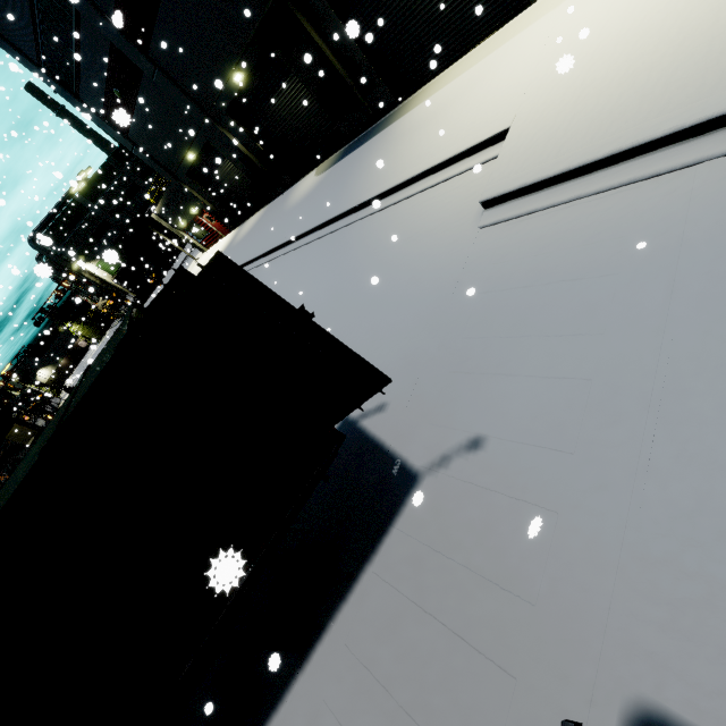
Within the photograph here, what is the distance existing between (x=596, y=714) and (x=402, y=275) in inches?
263

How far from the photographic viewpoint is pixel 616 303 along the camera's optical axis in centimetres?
405

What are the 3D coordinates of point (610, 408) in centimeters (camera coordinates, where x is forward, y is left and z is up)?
(355, -242, -45)

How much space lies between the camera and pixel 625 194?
472 centimetres

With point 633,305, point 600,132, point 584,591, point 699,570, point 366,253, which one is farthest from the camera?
point 366,253

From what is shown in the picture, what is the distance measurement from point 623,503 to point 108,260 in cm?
602

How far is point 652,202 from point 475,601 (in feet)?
16.3

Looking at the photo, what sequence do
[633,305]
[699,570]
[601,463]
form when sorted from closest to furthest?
1. [699,570]
2. [601,463]
3. [633,305]

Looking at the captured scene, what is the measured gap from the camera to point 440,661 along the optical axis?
3467 mm

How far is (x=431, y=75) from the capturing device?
1242 centimetres

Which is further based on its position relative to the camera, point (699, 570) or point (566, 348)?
point (566, 348)

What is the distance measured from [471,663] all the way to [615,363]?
3.19 m

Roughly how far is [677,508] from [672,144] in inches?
174

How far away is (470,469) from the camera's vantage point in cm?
427

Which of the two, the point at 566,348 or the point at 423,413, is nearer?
the point at 566,348

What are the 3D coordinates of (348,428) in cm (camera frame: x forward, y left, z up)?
(623, 24, -112)

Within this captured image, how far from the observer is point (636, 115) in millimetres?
4922

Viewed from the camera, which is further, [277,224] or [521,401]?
[277,224]

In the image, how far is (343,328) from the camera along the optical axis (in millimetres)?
8188

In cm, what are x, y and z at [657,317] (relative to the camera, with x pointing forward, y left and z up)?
(370, -300, 47)

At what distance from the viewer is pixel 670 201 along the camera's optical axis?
423 centimetres

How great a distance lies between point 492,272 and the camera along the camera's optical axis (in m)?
5.71

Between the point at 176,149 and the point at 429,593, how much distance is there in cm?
2610
